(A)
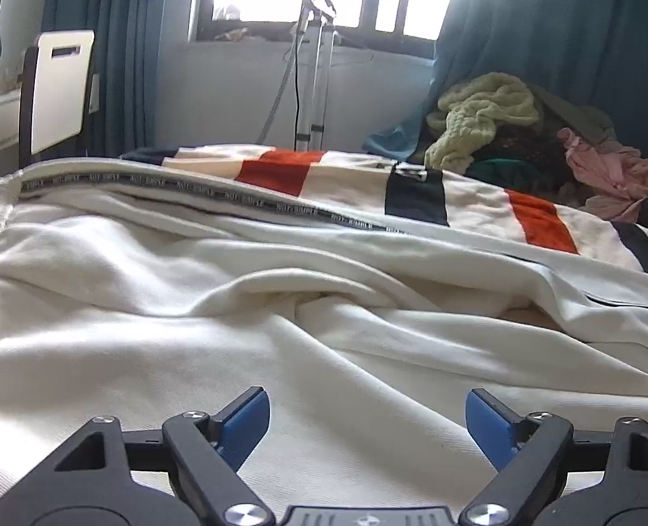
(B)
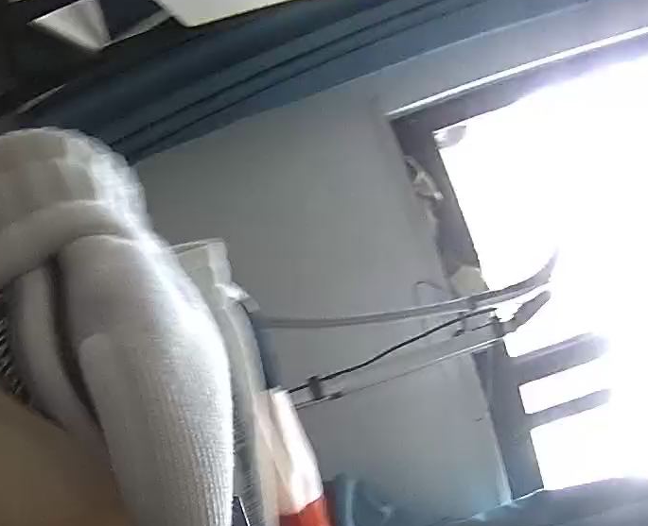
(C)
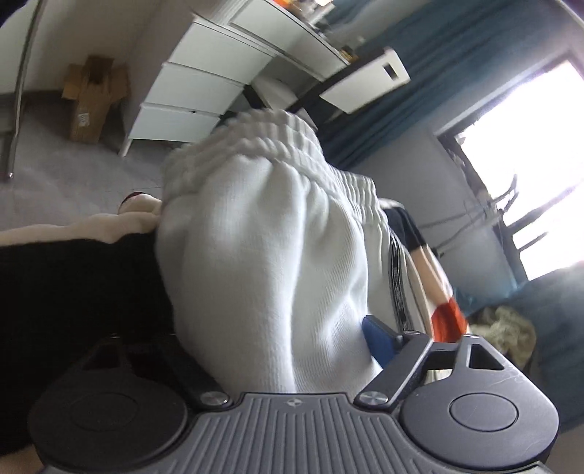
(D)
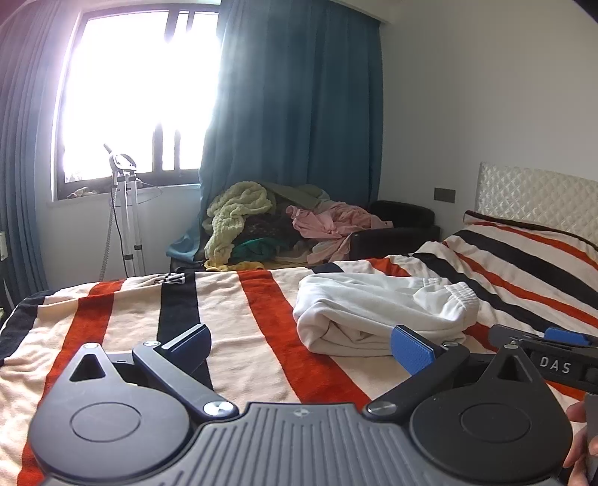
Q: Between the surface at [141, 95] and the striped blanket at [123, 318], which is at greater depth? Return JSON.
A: {"estimate": "surface at [141, 95]"}
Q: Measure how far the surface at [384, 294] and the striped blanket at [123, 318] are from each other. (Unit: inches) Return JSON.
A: {"estimate_in": 22.5}
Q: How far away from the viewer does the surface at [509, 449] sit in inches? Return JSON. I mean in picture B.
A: {"estimate_in": 75.3}
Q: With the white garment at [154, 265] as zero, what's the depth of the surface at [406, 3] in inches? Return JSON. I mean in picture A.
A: {"estimate_in": 47.9}
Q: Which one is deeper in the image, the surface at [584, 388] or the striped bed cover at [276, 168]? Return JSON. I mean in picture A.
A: {"estimate": "striped bed cover at [276, 168]"}
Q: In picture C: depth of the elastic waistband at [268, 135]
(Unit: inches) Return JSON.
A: {"estimate_in": 5.0}
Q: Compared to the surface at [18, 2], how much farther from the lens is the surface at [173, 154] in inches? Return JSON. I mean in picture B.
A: {"estimate_in": 32.2}
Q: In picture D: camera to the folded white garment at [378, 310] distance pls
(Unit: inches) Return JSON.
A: {"estimate_in": 18.6}
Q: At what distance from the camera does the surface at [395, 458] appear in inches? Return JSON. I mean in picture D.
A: {"estimate_in": 1.7}
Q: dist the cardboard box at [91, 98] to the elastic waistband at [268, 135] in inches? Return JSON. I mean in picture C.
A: {"estimate_in": 41.9}
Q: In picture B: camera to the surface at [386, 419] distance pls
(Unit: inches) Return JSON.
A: {"estimate_in": 71.8}
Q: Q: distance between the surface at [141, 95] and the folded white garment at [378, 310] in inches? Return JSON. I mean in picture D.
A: {"estimate_in": 79.0}
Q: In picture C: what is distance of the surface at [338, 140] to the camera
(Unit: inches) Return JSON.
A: {"estimate_in": 63.7}
